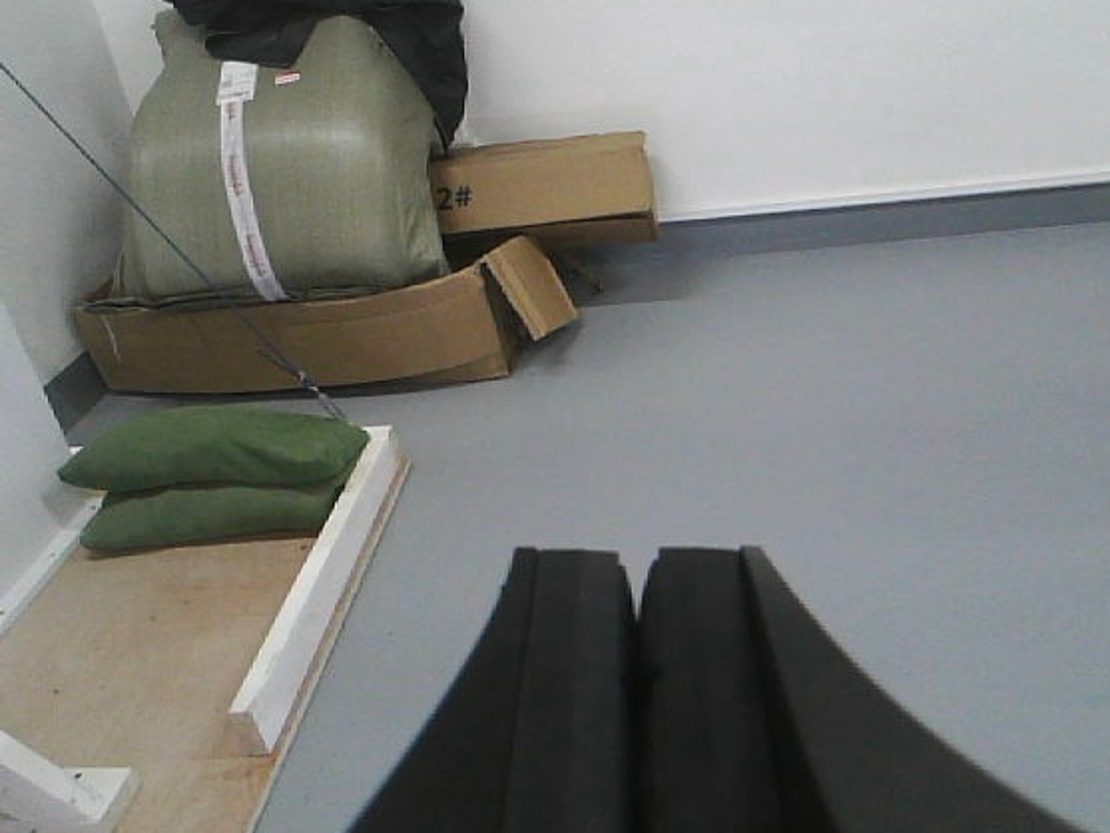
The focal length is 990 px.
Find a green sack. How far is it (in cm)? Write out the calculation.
Position in the image: (220, 441)
Opposite edges: (77, 452), (366, 440)
Size in pixels = sqrt((366 - 77)^2 + (452 - 440)^2) = 289 px
Real size: about 46.0 cm
Depth = focal length * real size / size in pixels = 990 * 46.0 / 289 = 157.6 cm
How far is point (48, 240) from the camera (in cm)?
211.0
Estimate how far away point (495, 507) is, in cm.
169.1
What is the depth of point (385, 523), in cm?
168.2
